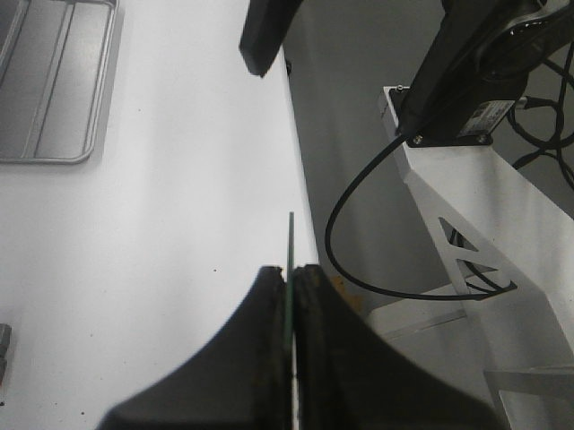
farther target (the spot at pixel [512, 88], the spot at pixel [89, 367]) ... spot at pixel [512, 88]
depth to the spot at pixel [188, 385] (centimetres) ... 6.3
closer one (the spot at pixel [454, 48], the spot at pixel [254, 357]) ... spot at pixel [254, 357]
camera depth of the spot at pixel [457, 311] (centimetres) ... 62.5
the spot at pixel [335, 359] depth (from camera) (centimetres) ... 7.3
